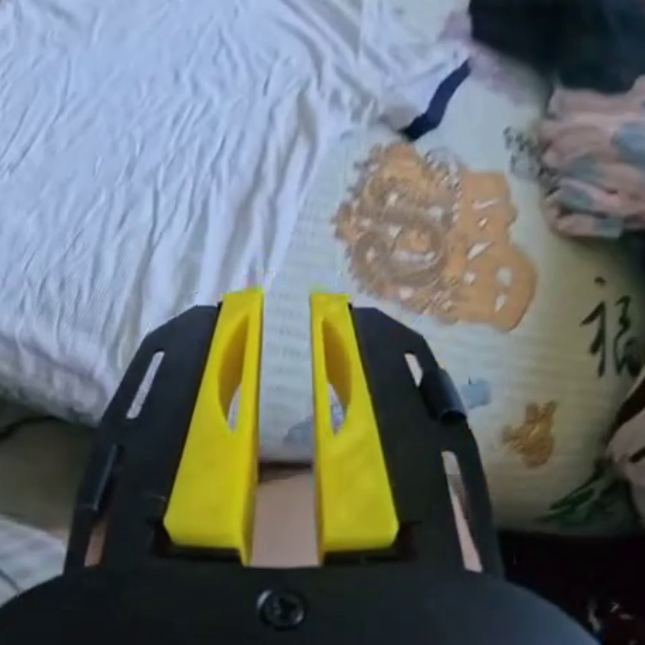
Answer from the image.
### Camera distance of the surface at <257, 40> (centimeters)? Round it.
about 34cm

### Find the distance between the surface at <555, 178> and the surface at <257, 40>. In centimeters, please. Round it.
about 34cm

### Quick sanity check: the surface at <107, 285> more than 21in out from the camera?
no

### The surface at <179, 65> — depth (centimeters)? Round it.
about 31cm

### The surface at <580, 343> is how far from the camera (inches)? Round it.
about 13in

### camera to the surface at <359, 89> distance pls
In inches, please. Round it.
about 14in

